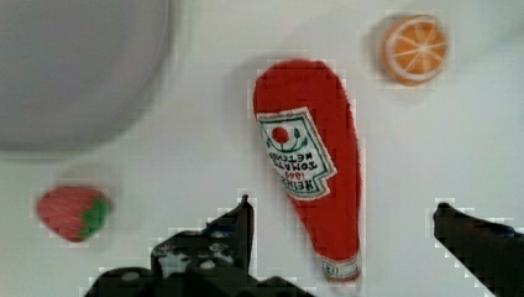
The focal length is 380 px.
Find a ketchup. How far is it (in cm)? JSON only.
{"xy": [313, 186], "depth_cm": 27.7}
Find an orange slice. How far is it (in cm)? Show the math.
Location: (414, 50)
Edges: (400, 19), (427, 80)
Span in pixels = √((427 - 400)² + (80 - 19)²) = 67 px
Physical span ≈ 4.9 cm
Distance = focal length × physical span / span in pixels = 380 × 4.9 / 67 = 27.8 cm
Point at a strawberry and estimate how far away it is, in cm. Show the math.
Location: (71, 214)
Edges: (72, 186), (72, 241)
Span in pixels = 241 - 186 = 55 px
Physical span ≈ 4.3 cm
Distance = focal length × physical span / span in pixels = 380 × 4.3 / 55 = 29.7 cm
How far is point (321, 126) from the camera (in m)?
0.27
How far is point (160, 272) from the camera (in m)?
0.11
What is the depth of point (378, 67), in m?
0.30
